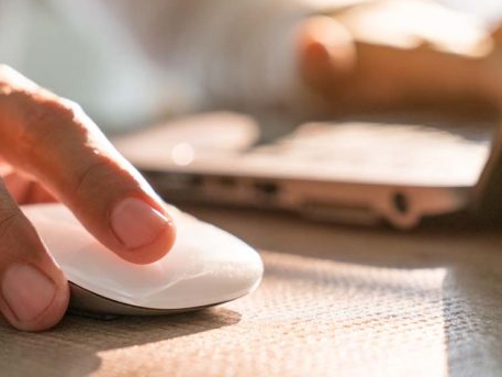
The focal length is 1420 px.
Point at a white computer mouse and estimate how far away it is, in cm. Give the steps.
Pixel: (154, 283)
Edges: (53, 256), (259, 278)
Apparent span = √((259 − 53)² + (278 − 256)²) = 207 px
True span ≈ 6.3 cm
Depth = focal length × true span / apparent span = 1420 × 6.3 / 207 = 43.2 cm
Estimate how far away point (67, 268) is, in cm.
43.1
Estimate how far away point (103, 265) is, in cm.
43.1
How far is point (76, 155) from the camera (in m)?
0.456
